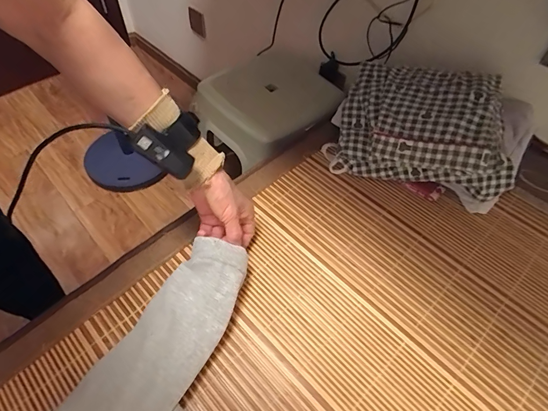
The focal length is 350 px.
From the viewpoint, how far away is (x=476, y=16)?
0.663m

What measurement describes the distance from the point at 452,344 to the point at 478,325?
5.1 cm

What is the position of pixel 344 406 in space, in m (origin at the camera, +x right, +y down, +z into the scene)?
(0.085, 0.243, 0.421)

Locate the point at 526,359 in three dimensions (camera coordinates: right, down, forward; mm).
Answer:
(334, 204, 462)

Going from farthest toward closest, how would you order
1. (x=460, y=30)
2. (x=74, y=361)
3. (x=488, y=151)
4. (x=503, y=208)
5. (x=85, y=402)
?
(x=460, y=30)
(x=503, y=208)
(x=488, y=151)
(x=74, y=361)
(x=85, y=402)

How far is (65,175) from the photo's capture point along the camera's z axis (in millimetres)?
1206

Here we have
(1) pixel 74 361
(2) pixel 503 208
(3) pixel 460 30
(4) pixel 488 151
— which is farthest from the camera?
(3) pixel 460 30

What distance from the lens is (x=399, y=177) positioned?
600 millimetres

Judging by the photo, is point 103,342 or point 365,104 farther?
point 365,104

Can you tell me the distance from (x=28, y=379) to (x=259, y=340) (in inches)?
11.31

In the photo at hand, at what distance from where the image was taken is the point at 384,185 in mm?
622

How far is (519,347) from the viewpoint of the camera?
47.0cm

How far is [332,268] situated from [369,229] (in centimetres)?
10.0

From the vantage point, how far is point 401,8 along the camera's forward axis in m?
0.690

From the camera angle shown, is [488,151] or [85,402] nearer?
[85,402]

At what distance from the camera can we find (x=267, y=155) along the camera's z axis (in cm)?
75.5

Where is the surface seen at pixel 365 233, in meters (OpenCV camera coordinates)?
(0.150, 0.046, 0.571)

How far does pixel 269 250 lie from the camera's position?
0.541 metres

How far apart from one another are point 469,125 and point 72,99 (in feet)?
4.770

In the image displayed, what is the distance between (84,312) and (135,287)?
72 mm

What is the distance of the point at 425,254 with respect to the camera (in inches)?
21.70

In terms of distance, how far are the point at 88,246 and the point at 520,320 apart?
3.536 feet

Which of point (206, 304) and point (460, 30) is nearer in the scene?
point (206, 304)
